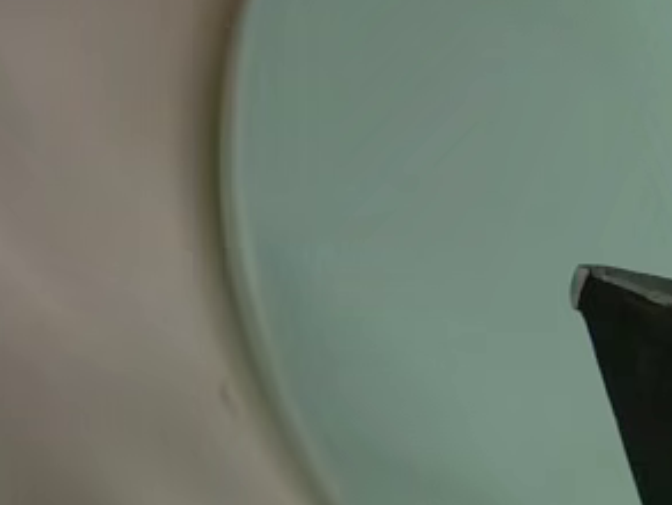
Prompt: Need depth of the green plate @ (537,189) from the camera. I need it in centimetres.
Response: 23.1 cm

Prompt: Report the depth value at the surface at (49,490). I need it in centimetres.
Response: 14.9 cm

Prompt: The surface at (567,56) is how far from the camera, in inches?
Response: 9.5 in

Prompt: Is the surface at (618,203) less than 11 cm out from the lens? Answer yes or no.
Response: no

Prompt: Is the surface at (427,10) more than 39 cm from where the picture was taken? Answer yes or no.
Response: no

